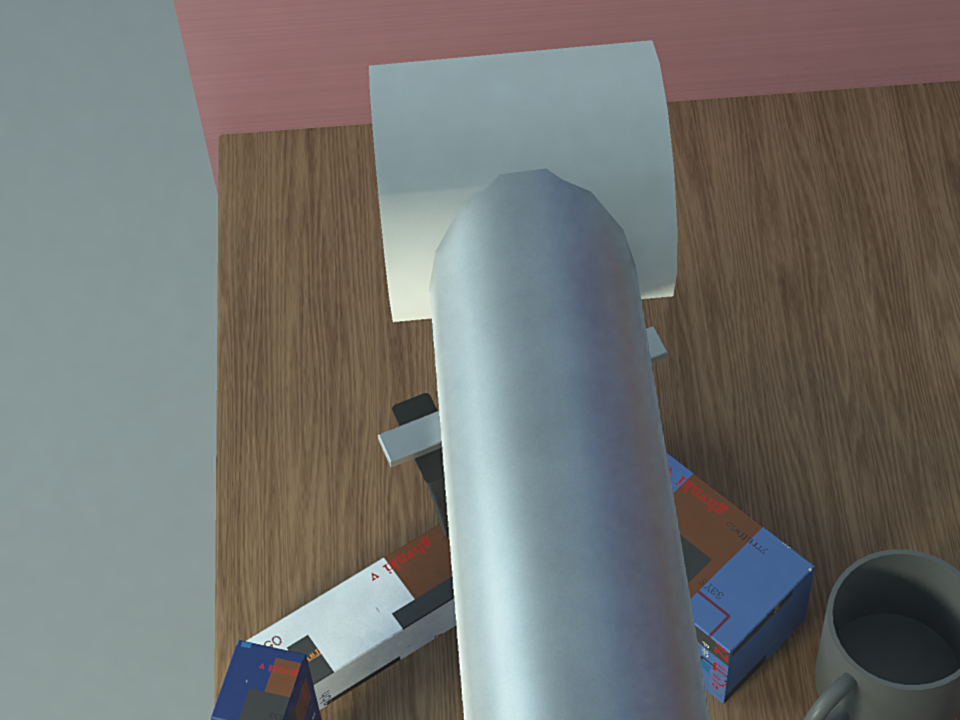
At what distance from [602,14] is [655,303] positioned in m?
0.197

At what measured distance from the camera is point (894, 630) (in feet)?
4.209

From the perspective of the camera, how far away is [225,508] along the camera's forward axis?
1.352 metres

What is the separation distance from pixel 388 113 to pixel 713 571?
0.564 meters

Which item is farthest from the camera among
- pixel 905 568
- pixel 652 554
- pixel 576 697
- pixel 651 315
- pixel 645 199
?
pixel 651 315

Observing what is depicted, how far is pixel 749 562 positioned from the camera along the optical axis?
123.9 cm

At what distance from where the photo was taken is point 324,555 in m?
1.331

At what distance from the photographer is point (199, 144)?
2674mm

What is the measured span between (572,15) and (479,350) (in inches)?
31.06

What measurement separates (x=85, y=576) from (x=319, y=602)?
1.124 metres

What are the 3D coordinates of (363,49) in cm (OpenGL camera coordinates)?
(-7.9, 21.0, -145.7)

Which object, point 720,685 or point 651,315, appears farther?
point 651,315

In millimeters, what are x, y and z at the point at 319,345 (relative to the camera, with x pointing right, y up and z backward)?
(-105, 10, -1418)

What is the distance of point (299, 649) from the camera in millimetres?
1257

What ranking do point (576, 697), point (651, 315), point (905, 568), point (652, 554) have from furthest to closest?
point (651, 315)
point (905, 568)
point (652, 554)
point (576, 697)

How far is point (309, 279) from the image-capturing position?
1.448m

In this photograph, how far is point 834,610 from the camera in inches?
48.89

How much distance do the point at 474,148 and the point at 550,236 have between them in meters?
0.045

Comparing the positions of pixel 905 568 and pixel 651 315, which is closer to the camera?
pixel 905 568

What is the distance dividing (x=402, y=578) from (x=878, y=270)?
0.395 m

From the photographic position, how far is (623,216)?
0.735m

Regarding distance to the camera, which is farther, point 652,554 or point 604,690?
point 652,554

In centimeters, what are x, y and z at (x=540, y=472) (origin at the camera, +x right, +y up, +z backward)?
(1.8, -3.4, -64.9)
